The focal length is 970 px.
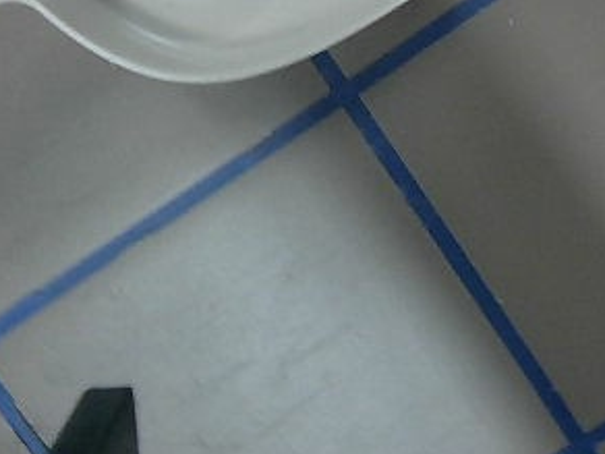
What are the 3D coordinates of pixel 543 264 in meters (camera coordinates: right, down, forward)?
(0.128, 0.020, 0.511)

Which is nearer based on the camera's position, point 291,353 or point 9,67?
point 9,67

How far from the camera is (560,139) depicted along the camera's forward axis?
497 millimetres

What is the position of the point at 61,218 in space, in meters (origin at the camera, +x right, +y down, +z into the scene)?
(-0.123, -0.005, 0.504)

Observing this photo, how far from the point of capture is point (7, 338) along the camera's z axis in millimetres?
517

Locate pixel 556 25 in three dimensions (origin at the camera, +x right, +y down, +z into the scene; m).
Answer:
(0.130, -0.103, 0.485)

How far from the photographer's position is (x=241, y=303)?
51.4cm

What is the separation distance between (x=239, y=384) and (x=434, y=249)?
126mm

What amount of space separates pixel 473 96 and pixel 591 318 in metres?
0.137

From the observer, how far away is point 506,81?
19.32 inches

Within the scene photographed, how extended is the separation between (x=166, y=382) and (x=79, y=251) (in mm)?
83

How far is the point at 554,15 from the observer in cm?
48.4

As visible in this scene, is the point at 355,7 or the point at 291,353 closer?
the point at 355,7

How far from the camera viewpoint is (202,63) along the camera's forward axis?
0.474 m

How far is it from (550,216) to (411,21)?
0.126m

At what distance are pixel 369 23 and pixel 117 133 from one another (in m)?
0.140

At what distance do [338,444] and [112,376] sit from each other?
0.126 metres

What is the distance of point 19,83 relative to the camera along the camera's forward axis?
0.489 m

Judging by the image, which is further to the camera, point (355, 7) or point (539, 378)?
point (539, 378)

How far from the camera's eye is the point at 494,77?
19.29 inches

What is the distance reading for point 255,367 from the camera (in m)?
0.522
